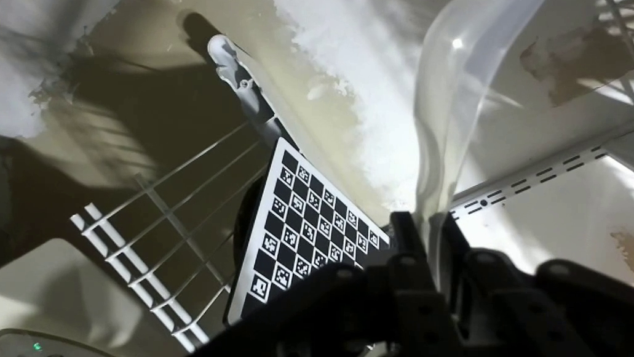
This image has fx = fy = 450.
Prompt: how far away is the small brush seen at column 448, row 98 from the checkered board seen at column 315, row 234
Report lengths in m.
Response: 0.290 m

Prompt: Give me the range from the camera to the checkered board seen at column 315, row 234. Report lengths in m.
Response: 0.424 m

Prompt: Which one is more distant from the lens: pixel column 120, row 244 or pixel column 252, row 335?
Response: pixel column 120, row 244

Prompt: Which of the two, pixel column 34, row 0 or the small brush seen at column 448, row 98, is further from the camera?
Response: pixel column 34, row 0

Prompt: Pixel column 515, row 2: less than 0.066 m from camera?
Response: no

